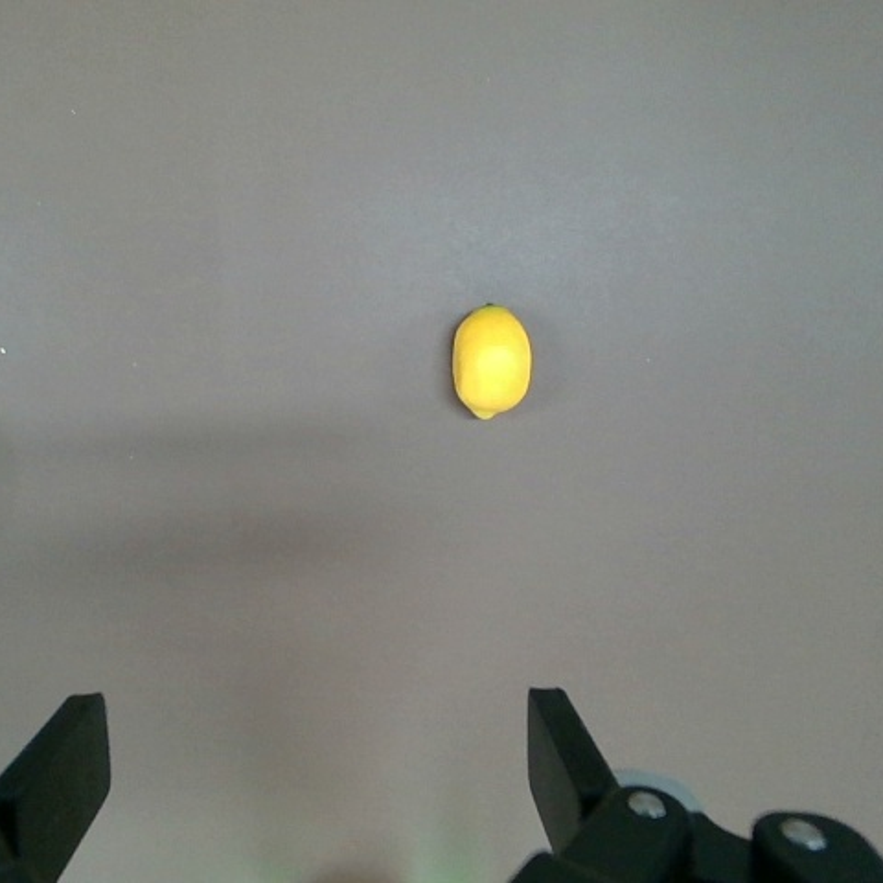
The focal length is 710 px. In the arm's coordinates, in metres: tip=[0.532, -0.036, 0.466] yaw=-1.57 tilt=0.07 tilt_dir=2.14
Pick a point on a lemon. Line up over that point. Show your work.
Lemon: pixel (493, 350)
Where the gripper would land: (377, 432)
Error right in the image ≈ 0.091 m
Error up in the image ≈ 0.071 m
Image right, in the arm's axes = (cos(yaw), sin(yaw)) = (cos(-1.57), sin(-1.57)) = (0.001, -1.000)
Image up, in the arm's axes = (-sin(yaw), cos(yaw)) = (1.000, 0.001)
Move = error right × image right + error up × image up = 0.091 × (0.001, -1.000) + 0.071 × (1.000, 0.001) = (0.071, -0.091) m
New position = tip + move = (0.532, -0.036) + (0.071, -0.091) = (0.603, -0.127) m
Distance to move = √(0.071² + (-0.091)²) = 0.115 m
Lined up to begin with (within 0.02 m)? 0.115 ≥ 0.02, so no
